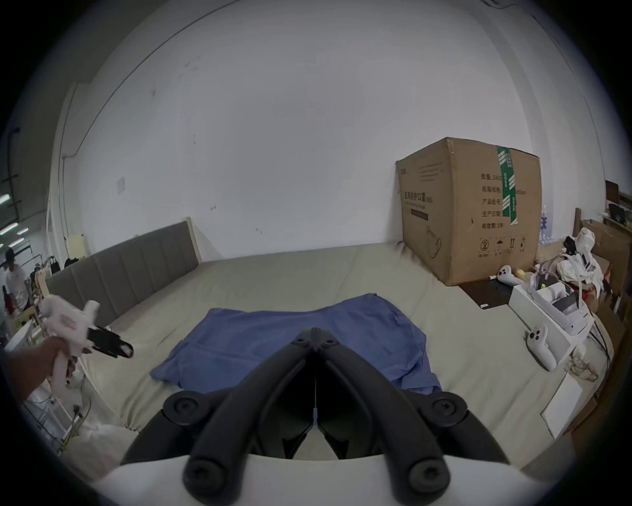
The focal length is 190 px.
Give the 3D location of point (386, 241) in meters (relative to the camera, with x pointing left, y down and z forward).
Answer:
(-0.451, -0.077, 1.139)

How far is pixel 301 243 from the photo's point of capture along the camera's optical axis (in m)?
1.213

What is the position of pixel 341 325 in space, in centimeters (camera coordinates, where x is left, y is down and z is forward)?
(-6.6, 18.3, 45.2)

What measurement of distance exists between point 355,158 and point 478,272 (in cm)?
87.8

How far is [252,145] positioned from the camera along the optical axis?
40.87 inches

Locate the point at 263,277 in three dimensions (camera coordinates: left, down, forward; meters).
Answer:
(0.250, 0.112, 0.861)

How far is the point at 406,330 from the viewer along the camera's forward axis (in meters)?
0.388

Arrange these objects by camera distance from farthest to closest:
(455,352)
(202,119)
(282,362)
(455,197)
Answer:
(202,119)
(455,197)
(455,352)
(282,362)

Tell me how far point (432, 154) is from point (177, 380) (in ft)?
3.345

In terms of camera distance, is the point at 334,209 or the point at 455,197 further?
the point at 334,209

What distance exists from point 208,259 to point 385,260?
129.1cm

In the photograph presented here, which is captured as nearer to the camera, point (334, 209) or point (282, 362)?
point (282, 362)

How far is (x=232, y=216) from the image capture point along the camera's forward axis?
3.974ft

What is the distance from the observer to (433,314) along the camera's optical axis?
1.427 ft

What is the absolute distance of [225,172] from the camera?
1.114 m

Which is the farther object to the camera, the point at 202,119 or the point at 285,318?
the point at 202,119

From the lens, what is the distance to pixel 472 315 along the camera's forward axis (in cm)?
38.3

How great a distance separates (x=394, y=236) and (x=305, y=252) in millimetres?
572

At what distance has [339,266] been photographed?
85.6cm

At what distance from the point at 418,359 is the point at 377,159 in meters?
1.040

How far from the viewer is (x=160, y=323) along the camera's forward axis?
0.535 meters

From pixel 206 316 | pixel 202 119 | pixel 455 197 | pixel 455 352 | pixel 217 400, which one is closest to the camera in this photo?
pixel 217 400

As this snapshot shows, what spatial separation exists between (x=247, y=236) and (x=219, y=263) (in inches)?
11.18
